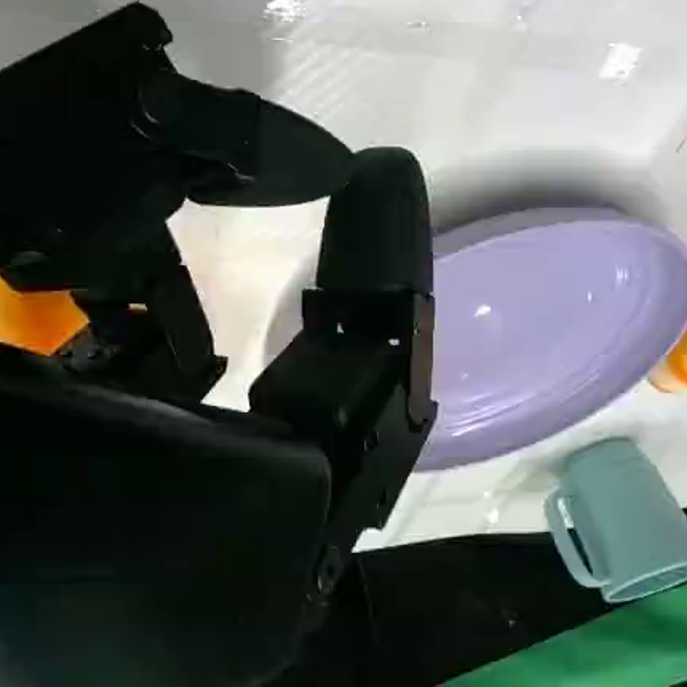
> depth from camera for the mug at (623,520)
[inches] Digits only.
16.2
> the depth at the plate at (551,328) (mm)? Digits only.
310
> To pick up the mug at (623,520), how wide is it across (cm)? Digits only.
8.7
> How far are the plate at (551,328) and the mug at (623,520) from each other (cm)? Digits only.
18.5
